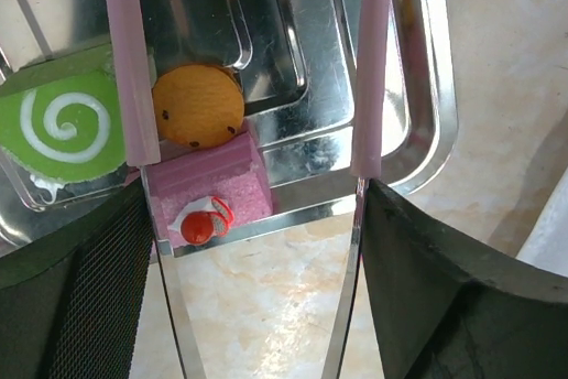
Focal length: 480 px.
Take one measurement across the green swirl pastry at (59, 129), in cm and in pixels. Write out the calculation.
Physical size: about 5.2 cm
Endpoints: (42, 63), (74, 182)
Size in pixels = sqrt((74 - 42)^2 + (182 - 63)^2) = 123 px
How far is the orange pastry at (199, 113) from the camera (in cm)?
22.9
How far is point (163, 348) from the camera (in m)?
0.29
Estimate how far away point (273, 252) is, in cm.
26.5
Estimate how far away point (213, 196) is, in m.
0.20
